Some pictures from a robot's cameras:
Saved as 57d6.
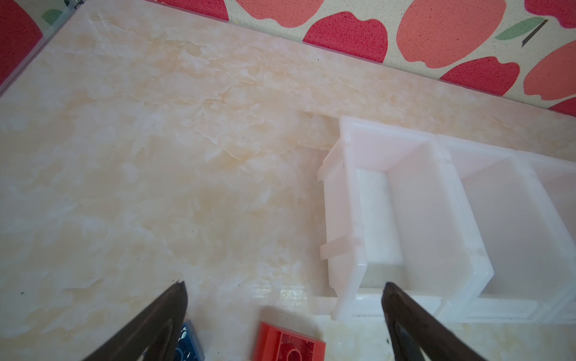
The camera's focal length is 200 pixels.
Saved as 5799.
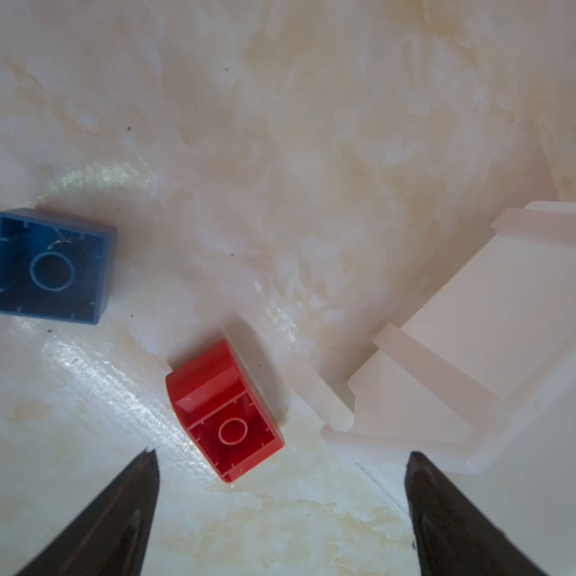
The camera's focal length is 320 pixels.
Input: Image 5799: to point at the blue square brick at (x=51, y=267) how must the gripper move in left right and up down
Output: 3.1 inches left and 1.7 inches up
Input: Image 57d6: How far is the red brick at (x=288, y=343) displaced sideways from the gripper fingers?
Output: 0.2 inches right
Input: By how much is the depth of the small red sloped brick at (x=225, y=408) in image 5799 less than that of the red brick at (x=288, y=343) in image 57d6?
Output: 1.2 inches
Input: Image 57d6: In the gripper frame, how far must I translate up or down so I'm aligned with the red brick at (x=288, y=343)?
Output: 4.5 inches down
